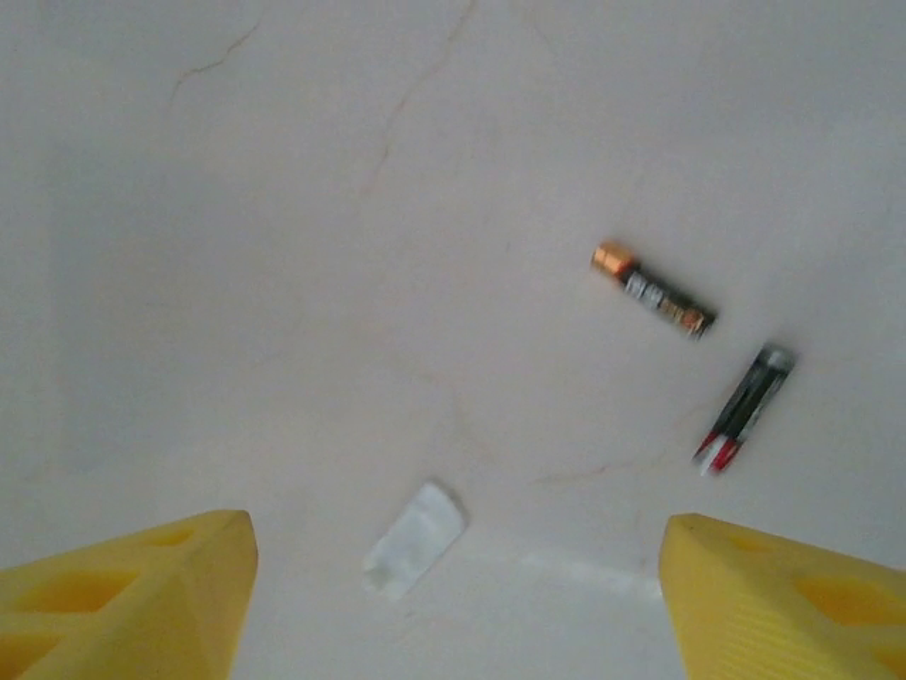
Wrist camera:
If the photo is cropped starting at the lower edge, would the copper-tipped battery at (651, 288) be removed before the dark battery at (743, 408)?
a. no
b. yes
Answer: a.
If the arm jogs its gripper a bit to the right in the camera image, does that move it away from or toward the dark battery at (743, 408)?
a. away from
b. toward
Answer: b.
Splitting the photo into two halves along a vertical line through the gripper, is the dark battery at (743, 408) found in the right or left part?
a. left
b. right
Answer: b.
